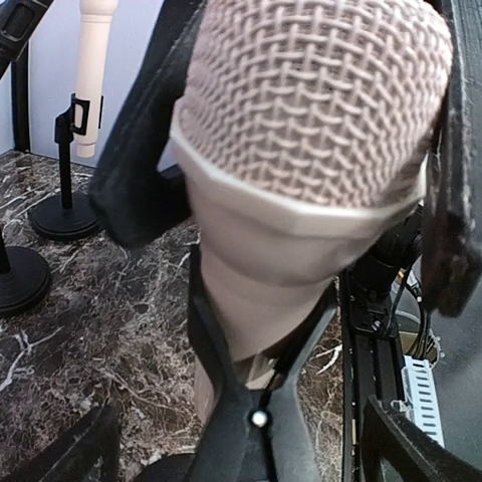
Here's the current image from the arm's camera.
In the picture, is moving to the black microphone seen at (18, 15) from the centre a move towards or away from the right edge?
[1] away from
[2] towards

[1] away from

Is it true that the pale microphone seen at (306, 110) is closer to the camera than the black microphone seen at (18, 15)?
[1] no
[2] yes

[2] yes

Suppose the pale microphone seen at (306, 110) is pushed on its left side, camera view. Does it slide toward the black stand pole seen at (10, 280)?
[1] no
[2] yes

[1] no

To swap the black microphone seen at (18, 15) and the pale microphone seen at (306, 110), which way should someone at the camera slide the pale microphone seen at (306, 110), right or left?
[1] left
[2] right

[1] left

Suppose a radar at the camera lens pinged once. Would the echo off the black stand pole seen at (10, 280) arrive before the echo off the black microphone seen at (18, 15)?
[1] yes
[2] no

[2] no

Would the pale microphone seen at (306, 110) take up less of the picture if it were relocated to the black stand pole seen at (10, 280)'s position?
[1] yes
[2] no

[1] yes

